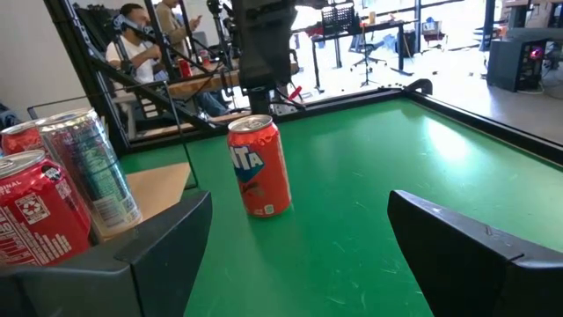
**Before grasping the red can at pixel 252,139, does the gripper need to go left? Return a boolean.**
true

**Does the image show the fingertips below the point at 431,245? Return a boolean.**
false

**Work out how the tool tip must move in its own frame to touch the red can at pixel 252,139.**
left by 0.043 m, down by 0.039 m and forward by 0.219 m

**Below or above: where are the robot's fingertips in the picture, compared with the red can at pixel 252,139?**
below

